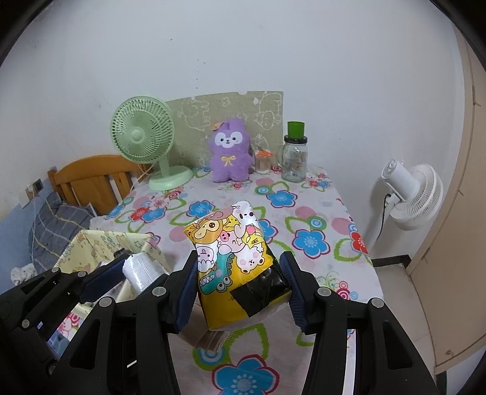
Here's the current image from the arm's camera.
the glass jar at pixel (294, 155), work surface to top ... 5.4 inches
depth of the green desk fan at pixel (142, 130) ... 17.3 inches
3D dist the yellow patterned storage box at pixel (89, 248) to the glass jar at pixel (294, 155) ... 23.2 inches
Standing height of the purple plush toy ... 6.5 inches
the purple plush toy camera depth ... 22.7 inches
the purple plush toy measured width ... 4.9 inches
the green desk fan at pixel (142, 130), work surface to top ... 11.9 inches
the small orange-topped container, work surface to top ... 3.2 inches
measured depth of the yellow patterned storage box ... 11.5 inches
